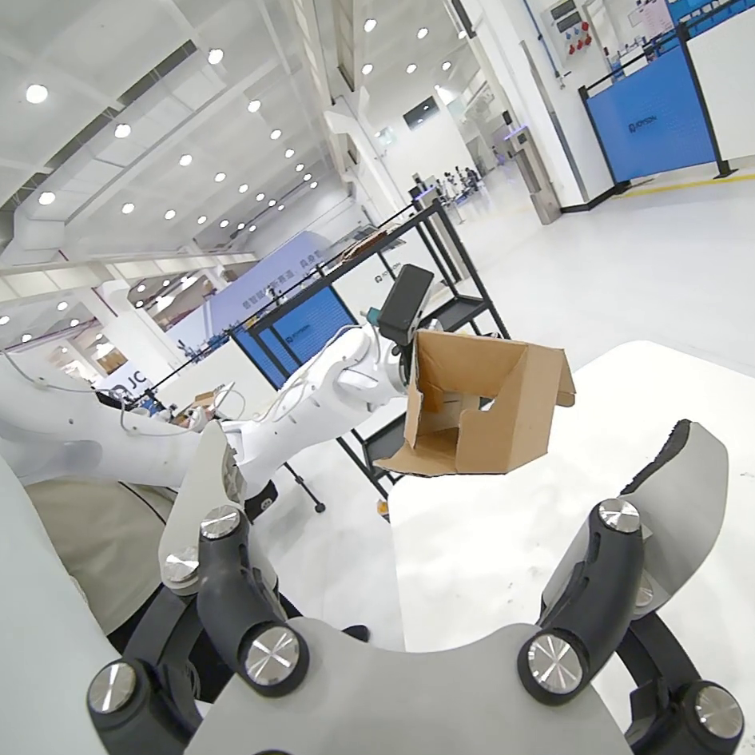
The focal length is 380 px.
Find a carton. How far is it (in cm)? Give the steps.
Position in the image: (489, 419)
Edges: (469, 474), (486, 337)
Apparent span = √((486 − 469)² + (474 − 337)²) = 138 px
Physical span ≈ 8.7 cm
Distance = focal length × physical span ÷ apparent span = 380 × 8.7 ÷ 138 = 24.0 cm
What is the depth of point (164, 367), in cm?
509.2
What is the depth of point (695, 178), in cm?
315.4
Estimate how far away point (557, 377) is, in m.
0.250
